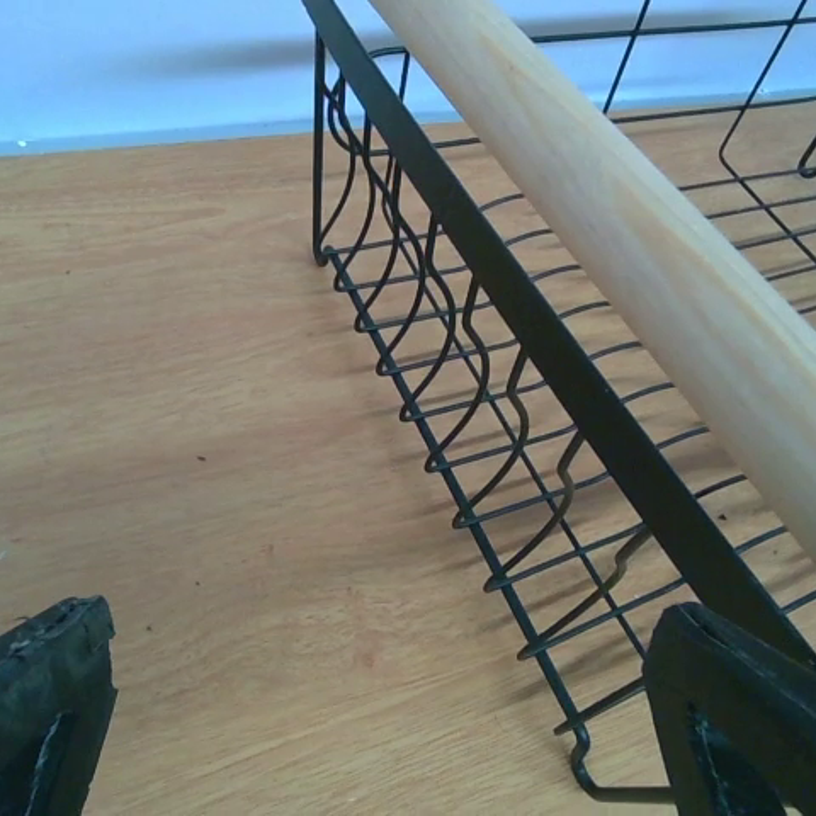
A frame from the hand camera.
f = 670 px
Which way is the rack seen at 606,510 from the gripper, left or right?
right

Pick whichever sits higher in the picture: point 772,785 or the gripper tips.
the gripper tips

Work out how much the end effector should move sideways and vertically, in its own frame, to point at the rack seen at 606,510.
4.0in to the right, then 4.1in down

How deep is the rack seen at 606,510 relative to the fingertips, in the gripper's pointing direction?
~7.1in

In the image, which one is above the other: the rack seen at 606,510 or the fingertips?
the rack seen at 606,510

